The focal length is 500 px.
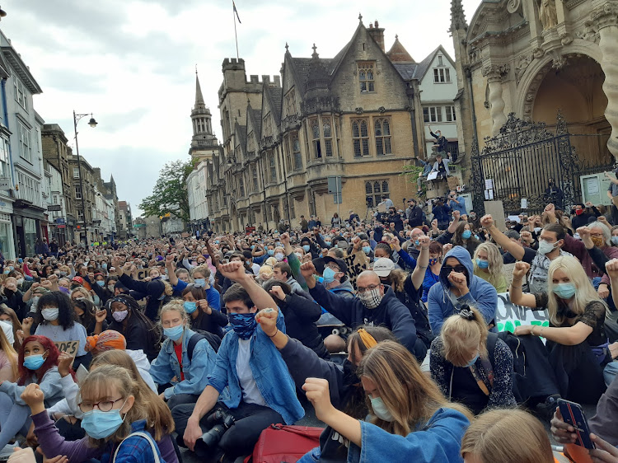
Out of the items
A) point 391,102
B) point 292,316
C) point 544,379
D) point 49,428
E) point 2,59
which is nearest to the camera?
point 49,428

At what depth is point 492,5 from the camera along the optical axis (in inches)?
935

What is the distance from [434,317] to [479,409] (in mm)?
1618

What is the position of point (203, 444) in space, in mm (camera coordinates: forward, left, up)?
(4148, 871, -1766)

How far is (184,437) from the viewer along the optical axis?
13.4ft

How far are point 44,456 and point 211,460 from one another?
1293mm

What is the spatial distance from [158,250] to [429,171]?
13478 millimetres

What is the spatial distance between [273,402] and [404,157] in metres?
33.0

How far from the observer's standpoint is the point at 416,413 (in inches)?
106

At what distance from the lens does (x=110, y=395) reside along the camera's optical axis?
321 centimetres

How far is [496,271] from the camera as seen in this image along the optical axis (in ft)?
21.3

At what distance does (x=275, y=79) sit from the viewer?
63812 mm

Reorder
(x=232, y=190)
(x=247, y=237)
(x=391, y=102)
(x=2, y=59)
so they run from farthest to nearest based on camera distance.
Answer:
(x=232, y=190) → (x=391, y=102) → (x=2, y=59) → (x=247, y=237)

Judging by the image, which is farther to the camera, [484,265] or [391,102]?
[391,102]

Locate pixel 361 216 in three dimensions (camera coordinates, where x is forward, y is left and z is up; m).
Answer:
(35.28, -3.69, 1.07)

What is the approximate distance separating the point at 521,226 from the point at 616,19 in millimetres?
10921

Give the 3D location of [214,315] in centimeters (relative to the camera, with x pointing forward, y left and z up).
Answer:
(672, 127, -113)

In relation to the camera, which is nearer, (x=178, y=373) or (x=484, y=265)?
(x=178, y=373)

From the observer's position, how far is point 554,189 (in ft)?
57.5

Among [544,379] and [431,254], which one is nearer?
[544,379]

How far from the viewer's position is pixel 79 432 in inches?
157

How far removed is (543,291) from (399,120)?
3128cm

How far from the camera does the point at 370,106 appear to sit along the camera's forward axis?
115 ft
